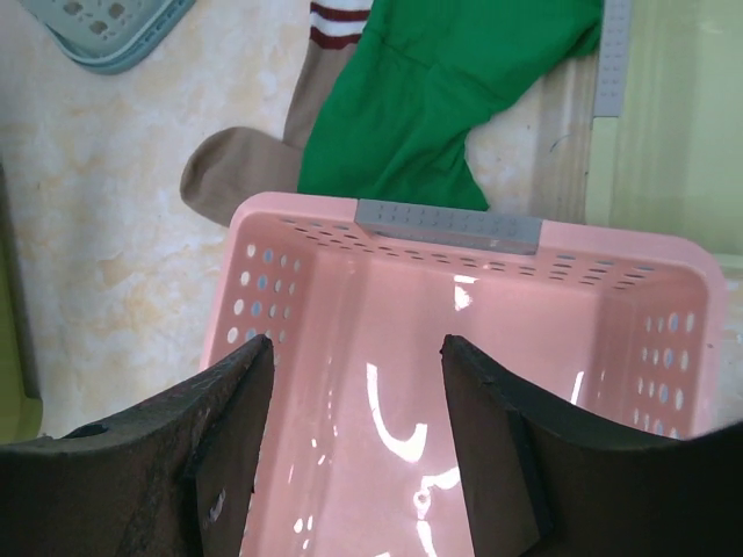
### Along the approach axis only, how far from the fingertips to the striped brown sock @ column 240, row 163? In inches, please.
8.8 in

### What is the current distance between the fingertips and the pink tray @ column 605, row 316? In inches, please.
6.3 in

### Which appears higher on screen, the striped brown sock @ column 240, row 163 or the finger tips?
the striped brown sock @ column 240, row 163

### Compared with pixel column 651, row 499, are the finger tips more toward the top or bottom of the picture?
top

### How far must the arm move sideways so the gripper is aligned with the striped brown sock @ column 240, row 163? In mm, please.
left 99 mm

